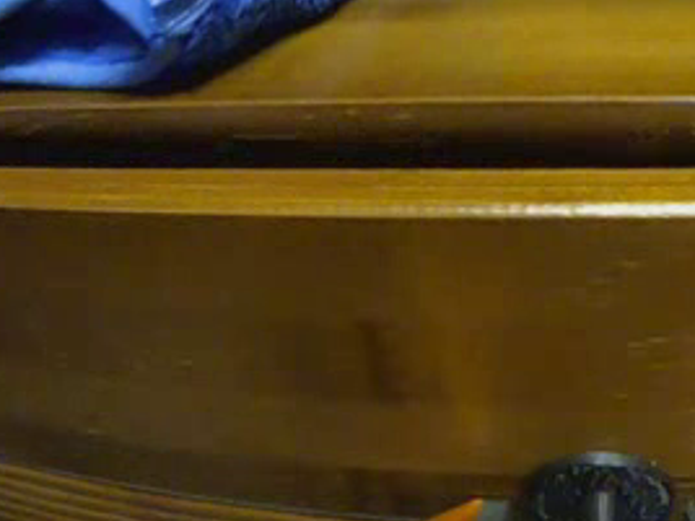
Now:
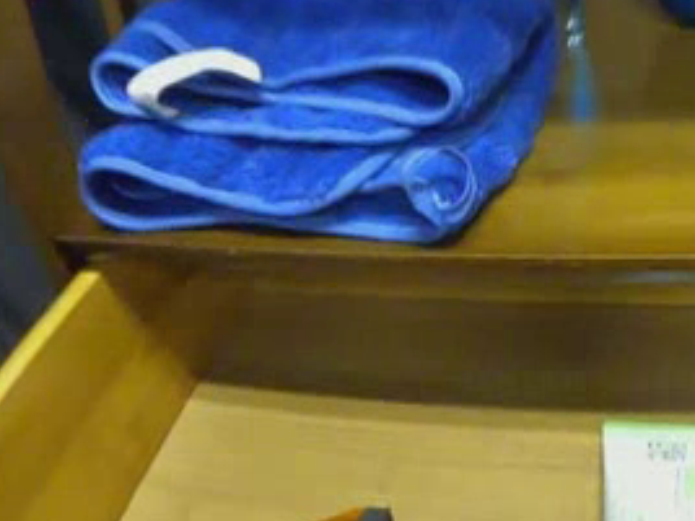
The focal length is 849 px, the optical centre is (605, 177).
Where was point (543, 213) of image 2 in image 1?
[365, 48]
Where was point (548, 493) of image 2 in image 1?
out of view
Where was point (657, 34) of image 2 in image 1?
out of view
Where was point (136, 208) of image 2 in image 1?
out of view
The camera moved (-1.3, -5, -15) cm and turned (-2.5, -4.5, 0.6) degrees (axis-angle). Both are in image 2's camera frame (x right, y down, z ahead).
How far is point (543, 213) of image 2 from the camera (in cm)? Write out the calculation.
Same point in image 1: (365, 48)
Lens distortion: too large to triangulate
Depth by eye ≈ 31.3 cm
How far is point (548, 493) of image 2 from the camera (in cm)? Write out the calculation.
Same point in image 1: out of view, so can't triangulate
Depth by eye ≈ 32.8 cm
